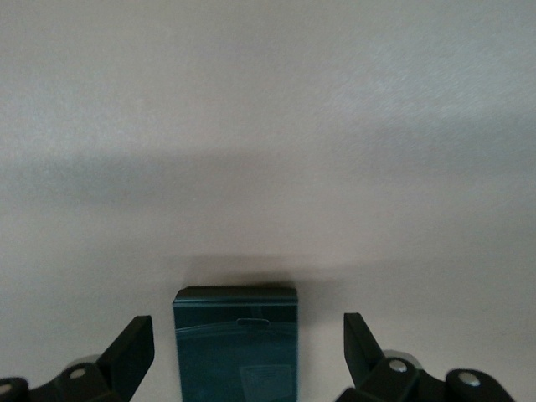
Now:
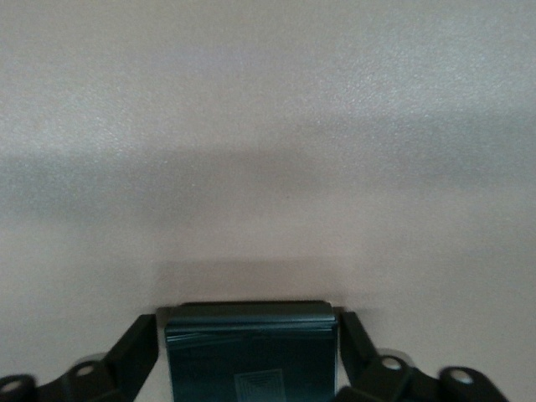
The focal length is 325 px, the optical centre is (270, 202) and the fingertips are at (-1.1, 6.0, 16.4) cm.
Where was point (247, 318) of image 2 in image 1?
[238, 299]
